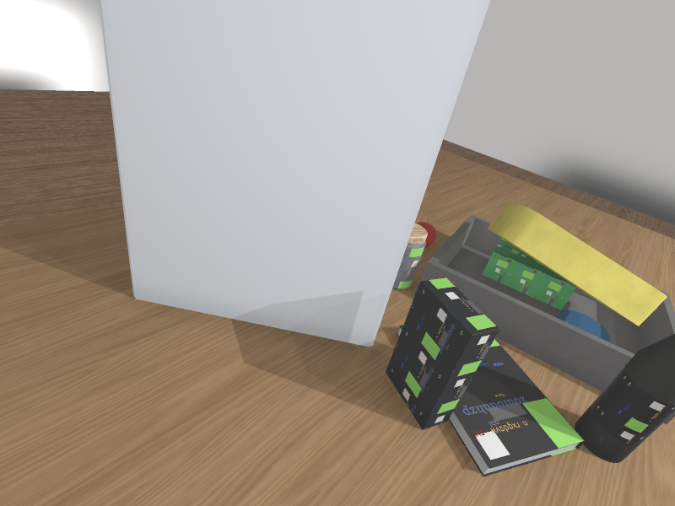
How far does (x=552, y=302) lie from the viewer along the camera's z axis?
728 mm

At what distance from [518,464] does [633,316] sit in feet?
1.028

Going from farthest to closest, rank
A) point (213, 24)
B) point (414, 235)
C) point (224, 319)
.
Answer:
point (414, 235)
point (224, 319)
point (213, 24)

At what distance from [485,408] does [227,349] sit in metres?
0.342

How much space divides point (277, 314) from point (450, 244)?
371mm

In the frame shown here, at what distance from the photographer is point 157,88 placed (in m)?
0.388

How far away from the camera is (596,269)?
0.571 meters

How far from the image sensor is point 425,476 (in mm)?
401

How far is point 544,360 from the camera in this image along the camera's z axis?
0.596 metres

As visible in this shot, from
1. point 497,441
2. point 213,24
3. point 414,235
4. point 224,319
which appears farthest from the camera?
point 414,235

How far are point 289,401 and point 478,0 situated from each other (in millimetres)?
456

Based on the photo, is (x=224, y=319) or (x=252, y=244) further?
(x=224, y=319)

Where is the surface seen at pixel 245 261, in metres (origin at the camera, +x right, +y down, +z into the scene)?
(-0.121, 0.011, 0.490)

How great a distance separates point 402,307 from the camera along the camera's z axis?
2.121ft

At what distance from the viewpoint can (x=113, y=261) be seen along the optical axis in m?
0.600

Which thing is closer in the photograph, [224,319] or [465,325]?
[465,325]

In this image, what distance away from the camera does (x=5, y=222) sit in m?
1.746

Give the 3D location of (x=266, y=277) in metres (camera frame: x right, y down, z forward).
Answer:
(-0.096, 0.032, 0.500)

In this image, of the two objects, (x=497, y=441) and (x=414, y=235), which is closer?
(x=497, y=441)

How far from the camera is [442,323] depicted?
404 mm

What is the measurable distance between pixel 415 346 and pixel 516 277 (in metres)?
0.405

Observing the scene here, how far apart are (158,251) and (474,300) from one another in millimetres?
493

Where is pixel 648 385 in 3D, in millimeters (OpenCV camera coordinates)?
(341, 146, 408)
